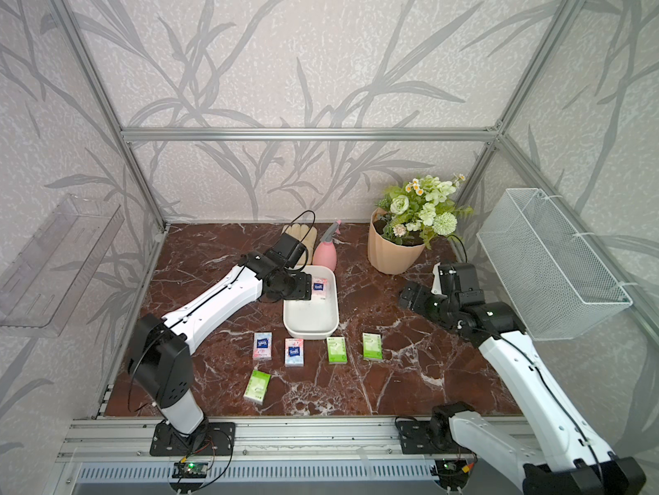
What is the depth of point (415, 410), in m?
0.80
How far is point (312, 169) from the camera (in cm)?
109.1
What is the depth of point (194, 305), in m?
0.50
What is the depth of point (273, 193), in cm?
116.4
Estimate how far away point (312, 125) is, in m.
0.96
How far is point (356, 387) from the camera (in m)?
0.83
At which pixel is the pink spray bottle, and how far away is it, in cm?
(325, 251), 98.9 cm
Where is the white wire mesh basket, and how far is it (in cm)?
(556, 281), 63.2 cm
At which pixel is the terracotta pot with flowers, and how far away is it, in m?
(410, 216), 0.875 m
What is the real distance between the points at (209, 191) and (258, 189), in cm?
18.9
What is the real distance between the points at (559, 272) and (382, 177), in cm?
62.2
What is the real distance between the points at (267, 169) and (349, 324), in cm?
60.0
